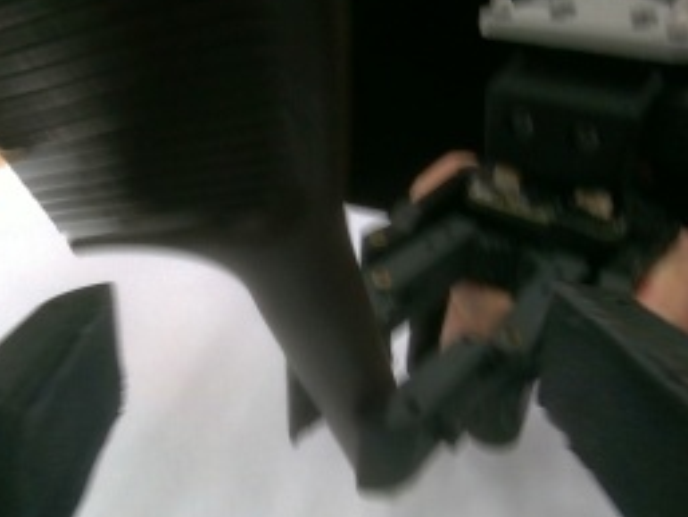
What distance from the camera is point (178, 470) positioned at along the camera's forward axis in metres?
0.237

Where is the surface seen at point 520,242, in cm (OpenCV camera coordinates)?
(5.3, -0.5, 18.7)

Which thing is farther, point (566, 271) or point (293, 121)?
point (566, 271)

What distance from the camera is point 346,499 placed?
0.797ft

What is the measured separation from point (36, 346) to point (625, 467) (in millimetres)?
78

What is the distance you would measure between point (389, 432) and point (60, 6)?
94mm

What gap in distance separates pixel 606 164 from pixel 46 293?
298 mm

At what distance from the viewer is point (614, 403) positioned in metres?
0.081

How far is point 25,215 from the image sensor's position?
15.93 inches

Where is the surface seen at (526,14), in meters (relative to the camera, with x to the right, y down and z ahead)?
(0.050, -0.068, 0.171)

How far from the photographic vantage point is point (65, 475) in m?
0.070

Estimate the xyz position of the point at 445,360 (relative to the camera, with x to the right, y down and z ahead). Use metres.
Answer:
(0.022, 0.023, 0.134)

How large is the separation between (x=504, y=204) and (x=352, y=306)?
0.107 metres

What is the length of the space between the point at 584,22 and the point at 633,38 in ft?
0.042

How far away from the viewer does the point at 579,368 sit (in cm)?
8.9

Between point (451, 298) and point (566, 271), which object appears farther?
point (451, 298)

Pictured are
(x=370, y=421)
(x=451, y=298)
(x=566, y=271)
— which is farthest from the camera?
(x=451, y=298)

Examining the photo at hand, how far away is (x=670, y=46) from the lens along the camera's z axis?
15.8 cm

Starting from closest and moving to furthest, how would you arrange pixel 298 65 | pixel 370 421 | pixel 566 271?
pixel 298 65, pixel 370 421, pixel 566 271

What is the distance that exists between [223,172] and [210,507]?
7.69 inches

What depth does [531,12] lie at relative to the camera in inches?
6.79

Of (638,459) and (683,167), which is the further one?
(683,167)

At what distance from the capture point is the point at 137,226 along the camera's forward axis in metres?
0.076
